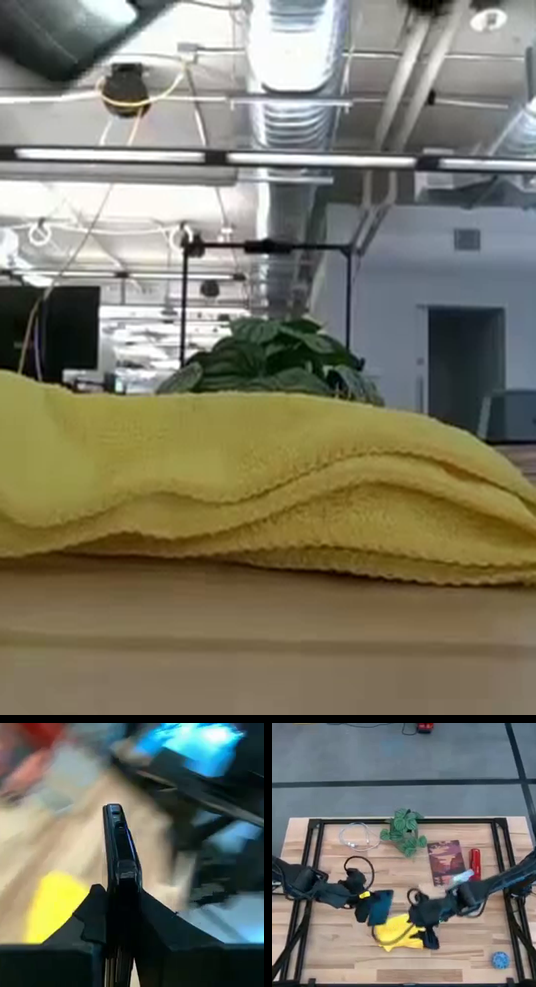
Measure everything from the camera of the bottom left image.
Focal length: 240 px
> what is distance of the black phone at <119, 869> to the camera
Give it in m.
0.084 m
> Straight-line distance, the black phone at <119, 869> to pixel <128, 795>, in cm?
54.2 cm
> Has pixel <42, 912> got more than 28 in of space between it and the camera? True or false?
false
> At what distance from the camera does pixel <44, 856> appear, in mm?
381 mm
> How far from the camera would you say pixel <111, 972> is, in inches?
3.5 in
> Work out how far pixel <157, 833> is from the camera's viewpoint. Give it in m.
0.605 m
